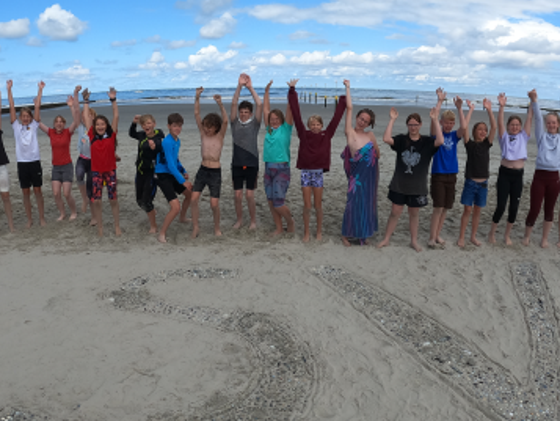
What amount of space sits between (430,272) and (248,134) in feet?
10.5

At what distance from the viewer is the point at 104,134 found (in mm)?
7702

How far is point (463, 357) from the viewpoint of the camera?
502 cm

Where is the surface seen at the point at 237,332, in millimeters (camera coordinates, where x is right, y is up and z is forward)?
(-449, -1285, 5472)

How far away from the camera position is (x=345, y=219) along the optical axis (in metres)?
7.80

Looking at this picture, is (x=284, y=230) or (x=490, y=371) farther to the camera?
(x=284, y=230)

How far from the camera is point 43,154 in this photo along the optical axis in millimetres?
16175

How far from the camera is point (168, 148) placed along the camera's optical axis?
7.46 meters

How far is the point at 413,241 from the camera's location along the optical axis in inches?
302

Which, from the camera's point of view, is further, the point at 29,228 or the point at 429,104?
the point at 429,104

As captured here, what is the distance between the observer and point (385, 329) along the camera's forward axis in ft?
18.1

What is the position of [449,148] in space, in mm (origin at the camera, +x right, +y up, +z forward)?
(2345, 857, 7293)

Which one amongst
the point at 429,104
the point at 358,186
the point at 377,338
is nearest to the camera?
the point at 377,338

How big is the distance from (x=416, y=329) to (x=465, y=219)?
9.36ft

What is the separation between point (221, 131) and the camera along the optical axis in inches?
307

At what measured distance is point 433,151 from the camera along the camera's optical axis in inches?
283

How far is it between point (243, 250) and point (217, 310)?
1773mm

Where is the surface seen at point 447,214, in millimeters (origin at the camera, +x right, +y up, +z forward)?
(3071, -75, 9620)

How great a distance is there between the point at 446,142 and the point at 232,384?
4.59 metres

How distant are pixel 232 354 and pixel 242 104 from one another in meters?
4.00

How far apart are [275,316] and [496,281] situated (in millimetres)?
2963

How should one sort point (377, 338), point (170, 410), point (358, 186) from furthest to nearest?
point (358, 186)
point (377, 338)
point (170, 410)
